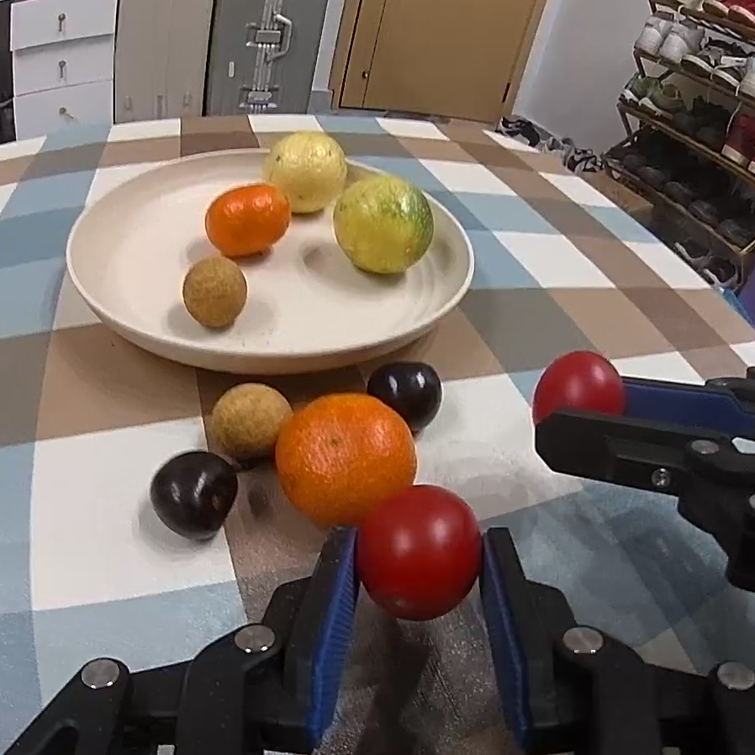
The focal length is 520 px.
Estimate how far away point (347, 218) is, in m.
0.255
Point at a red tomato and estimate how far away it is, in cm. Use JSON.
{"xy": [419, 551], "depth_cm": 11.2}
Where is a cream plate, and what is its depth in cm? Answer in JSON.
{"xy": [123, 301], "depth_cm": 22.4}
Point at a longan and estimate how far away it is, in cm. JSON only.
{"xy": [250, 420], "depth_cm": 17.2}
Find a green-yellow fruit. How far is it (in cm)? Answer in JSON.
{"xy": [383, 225], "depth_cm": 24.9}
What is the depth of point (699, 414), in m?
0.161
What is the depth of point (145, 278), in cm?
24.0
